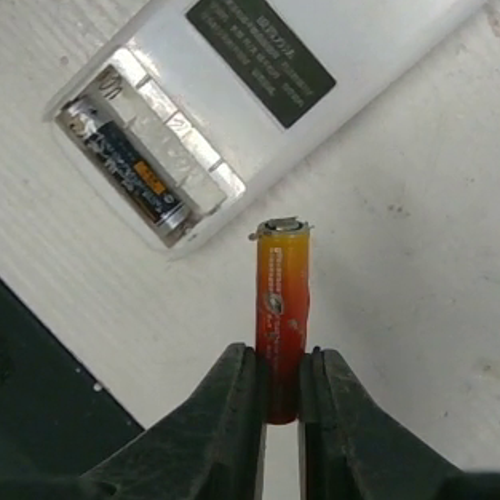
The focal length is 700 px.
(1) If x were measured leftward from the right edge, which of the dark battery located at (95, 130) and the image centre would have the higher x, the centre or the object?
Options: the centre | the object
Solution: the object
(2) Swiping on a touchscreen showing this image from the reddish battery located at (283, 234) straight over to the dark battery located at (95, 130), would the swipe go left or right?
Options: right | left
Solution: left
